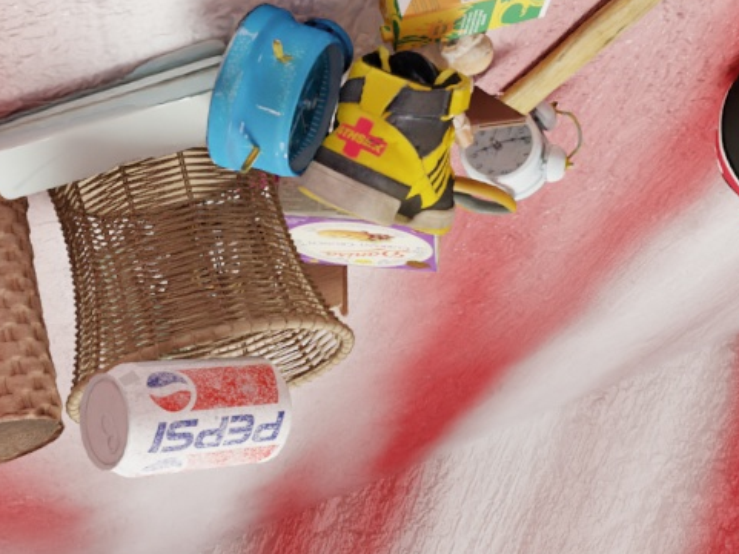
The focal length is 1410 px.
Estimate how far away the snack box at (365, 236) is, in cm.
129.4
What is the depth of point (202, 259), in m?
1.28
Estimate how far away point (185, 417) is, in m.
0.95
